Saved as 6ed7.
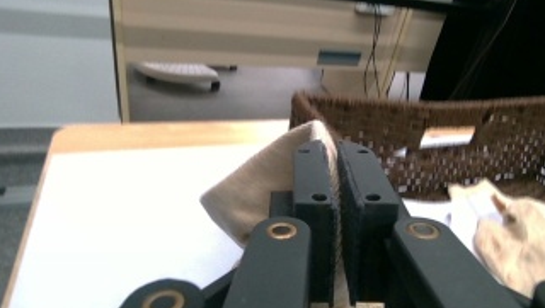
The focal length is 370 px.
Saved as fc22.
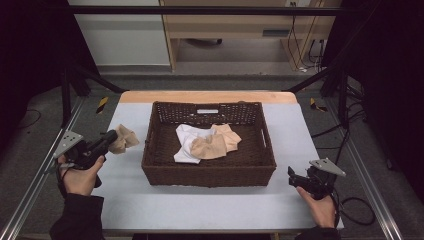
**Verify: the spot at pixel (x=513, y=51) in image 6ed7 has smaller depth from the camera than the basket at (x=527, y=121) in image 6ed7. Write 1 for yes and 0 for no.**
0

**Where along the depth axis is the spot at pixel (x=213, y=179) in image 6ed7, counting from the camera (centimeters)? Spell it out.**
thirty-nine centimetres

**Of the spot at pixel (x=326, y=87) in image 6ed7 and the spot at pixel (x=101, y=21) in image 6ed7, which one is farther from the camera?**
the spot at pixel (x=326, y=87) in image 6ed7

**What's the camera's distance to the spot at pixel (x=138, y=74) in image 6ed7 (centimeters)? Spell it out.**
two hundred nine centimetres

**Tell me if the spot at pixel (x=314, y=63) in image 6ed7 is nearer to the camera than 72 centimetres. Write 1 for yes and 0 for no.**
0

